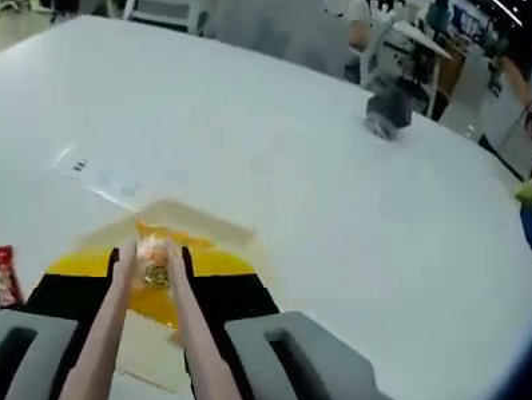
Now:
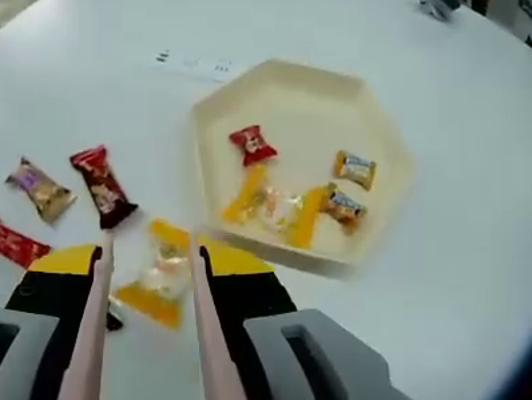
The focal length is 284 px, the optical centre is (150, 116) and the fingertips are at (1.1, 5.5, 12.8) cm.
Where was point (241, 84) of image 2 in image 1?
[133, 222]
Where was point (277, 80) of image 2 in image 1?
[171, 220]
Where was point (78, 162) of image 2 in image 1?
out of view
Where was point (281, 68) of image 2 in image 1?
[175, 210]
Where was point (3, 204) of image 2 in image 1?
out of view
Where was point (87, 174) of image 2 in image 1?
out of view
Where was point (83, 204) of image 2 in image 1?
out of view
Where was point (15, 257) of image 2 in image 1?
out of view
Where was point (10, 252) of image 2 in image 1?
out of view
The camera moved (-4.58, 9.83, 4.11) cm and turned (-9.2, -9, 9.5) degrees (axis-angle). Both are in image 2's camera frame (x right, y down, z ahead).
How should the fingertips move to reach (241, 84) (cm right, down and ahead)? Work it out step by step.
Same point in image 1: (133, 222)
Lens distortion: too large to triangulate
Depth ≈ 27.6 cm
Right of the camera ≈ 9.2 cm
Down from the camera ≈ -3.1 cm
Offset = (right, down, depth) - fingertips = (9.2, -3.1, 27.6) - (1.1, 5.5, 12.8) = (8.1, -8.6, 14.8) cm
Between the fingers? no
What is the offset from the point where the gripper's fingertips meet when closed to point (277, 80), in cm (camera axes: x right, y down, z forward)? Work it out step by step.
Same point in image 1: (171, 220)
Lens distortion: too large to triangulate
Depth ≈ 28.5 cm
Right of the camera ≈ 13.8 cm
Down from the camera ≈ -3.8 cm
Offset = (right, down, depth) - fingertips = (13.8, -3.8, 28.5) - (1.1, 5.5, 12.8) = (12.7, -9.3, 15.7) cm
Between the fingers? no
